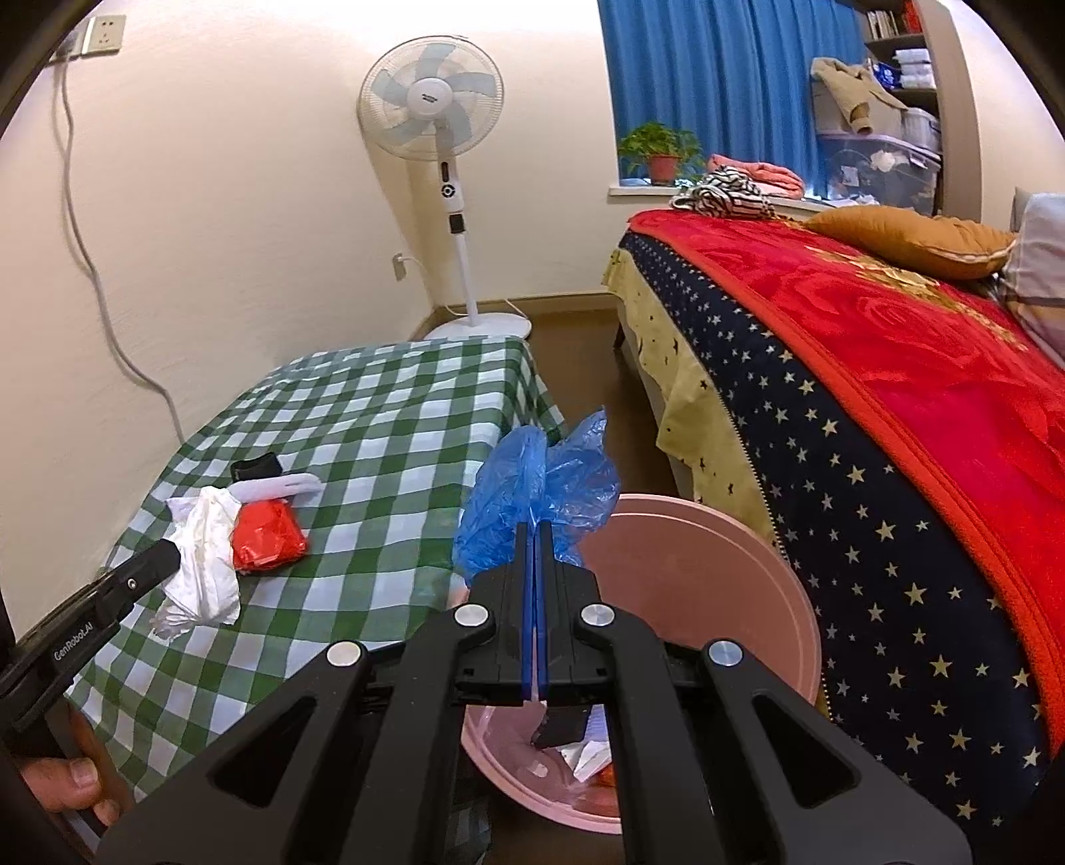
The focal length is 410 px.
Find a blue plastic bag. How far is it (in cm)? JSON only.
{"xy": [567, 484], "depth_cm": 13.8}
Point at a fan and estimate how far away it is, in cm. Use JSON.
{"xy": [430, 100], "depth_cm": 84.1}
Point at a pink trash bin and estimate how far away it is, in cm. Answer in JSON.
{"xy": [674, 563], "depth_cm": 32.3}
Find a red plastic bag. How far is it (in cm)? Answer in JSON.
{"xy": [267, 535], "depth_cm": 27.4}
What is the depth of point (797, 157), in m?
1.497
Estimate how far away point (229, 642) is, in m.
0.221
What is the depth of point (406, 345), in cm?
59.3
